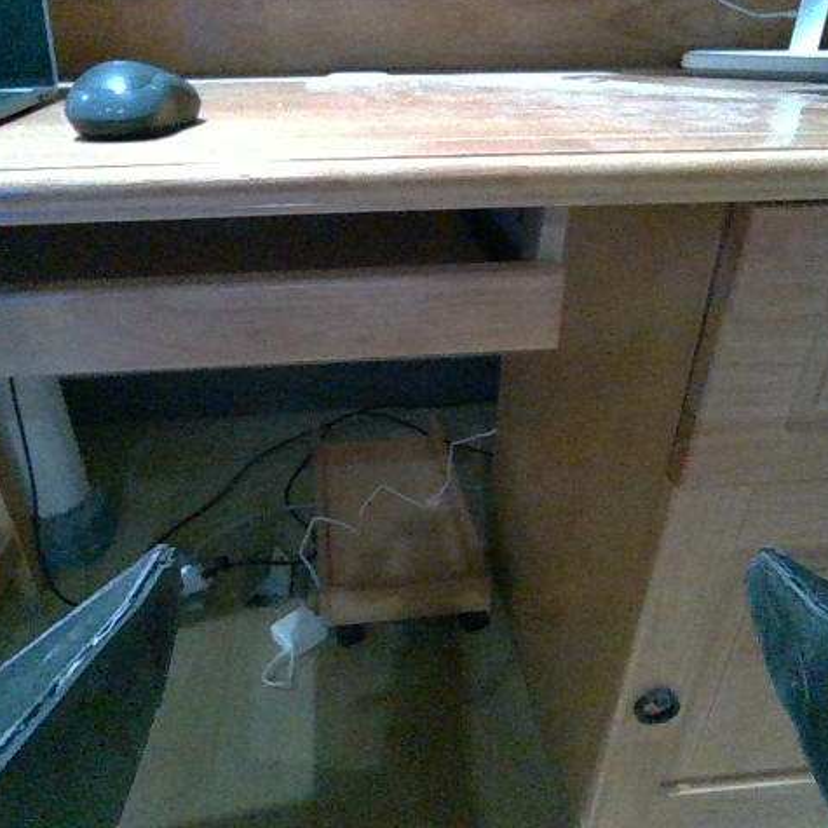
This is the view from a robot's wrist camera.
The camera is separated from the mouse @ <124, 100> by 38 cm.
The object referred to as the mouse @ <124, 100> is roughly 8 cm long.
